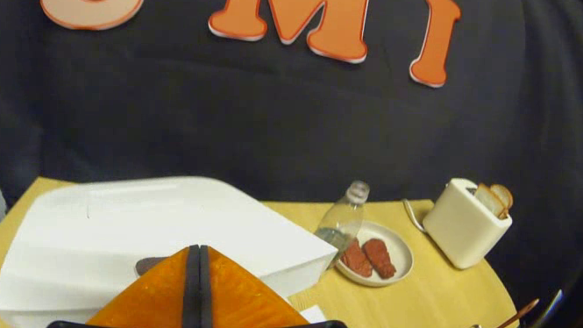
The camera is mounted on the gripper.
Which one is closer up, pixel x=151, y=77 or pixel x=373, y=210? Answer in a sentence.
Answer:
The closer one is pixel x=151, y=77.
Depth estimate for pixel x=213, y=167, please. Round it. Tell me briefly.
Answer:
66 cm or so.
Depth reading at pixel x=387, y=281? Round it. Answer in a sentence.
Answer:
I'd estimate 47 cm.
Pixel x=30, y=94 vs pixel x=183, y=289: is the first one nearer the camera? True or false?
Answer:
False
